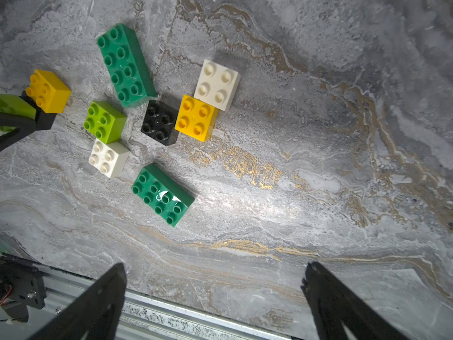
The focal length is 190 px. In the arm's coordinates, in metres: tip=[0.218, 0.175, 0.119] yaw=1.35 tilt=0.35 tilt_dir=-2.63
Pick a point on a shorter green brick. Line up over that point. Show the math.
Shorter green brick: pixel (157, 189)
Going straight down, the gripper lands at: (245, 194)
Error right in the picture ≈ -0.089 m
Error up in the picture ≈ 0.004 m
Picture right, in the arm's axes = (cos(yaw), sin(yaw)) = (cos(1.35), sin(1.35)) = (0.219, 0.976)
Picture up, in the arm's axes = (-sin(yaw), cos(yaw)) = (-0.976, 0.219)
Move = error right × picture right + error up × picture up = -0.089 × (0.219, 0.976) + 0.004 × (-0.976, 0.219) = (-0.023, -0.086) m
New position = tip + move = (0.218, 0.175) + (-0.023, -0.086) = (0.195, 0.089) m
Distance to move = √((-0.023)² + (-0.086)²) = 0.089 m
Lined up to begin with (within 0.02 m)? 0.089 ≥ 0.02, so no
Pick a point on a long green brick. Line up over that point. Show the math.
Long green brick: pixel (117, 42)
Going straight down, the gripper lands at: (245, 194)
Error right in the picture ≈ -0.122 m
Error up in the picture ≈ 0.137 m
Picture right, in the arm's axes = (cos(yaw), sin(yaw)) = (cos(1.35), sin(1.35)) = (0.219, 0.976)
Picture up, in the arm's axes = (-sin(yaw), cos(yaw)) = (-0.976, 0.219)
Move = error right × picture right + error up × picture up = -0.122 × (0.219, 0.976) + 0.137 × (-0.976, 0.219) = (-0.160, -0.089) m
New position = tip + move = (0.218, 0.175) + (-0.160, -0.089) = (0.058, 0.086) m
Distance to move = √((-0.160)² + (-0.089)²) = 0.183 m
Lined up to begin with (within 0.02 m)? 0.183 ≥ 0.02, so no
